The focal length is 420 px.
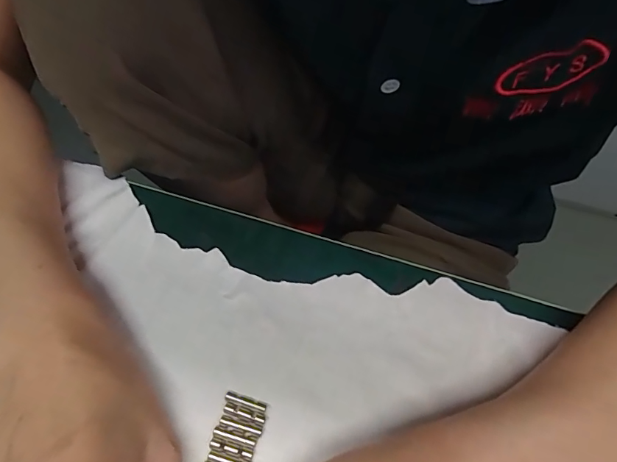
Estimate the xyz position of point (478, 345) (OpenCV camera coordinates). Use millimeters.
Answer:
(85, 58, 212)

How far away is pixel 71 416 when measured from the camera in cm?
15.2

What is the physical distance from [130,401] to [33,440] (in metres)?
0.033

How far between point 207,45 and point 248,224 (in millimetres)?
96

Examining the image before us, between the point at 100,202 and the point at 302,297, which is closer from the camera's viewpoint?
the point at 302,297

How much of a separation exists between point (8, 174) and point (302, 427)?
0.605 feet

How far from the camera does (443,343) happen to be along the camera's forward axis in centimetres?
21.4

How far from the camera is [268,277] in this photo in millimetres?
228

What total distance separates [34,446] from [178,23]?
190 millimetres

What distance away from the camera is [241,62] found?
232 mm

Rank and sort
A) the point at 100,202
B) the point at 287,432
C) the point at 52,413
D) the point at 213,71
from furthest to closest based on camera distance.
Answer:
1. the point at 100,202
2. the point at 213,71
3. the point at 287,432
4. the point at 52,413

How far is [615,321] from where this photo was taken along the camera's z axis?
18.3cm

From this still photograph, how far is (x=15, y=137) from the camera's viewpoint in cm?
21.2

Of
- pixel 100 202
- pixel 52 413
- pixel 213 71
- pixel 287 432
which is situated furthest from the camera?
pixel 100 202

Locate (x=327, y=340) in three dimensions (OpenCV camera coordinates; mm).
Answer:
(9, 55, 212)

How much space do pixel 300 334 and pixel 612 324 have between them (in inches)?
5.52

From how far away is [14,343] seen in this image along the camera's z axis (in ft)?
0.577

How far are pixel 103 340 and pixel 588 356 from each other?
8.12 inches

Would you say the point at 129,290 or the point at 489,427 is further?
the point at 129,290

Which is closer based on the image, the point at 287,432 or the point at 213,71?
the point at 287,432

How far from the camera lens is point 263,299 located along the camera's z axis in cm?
22.3

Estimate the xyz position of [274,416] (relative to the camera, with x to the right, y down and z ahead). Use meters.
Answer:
(-0.016, 0.086, 0.195)

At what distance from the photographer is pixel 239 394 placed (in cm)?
19.9
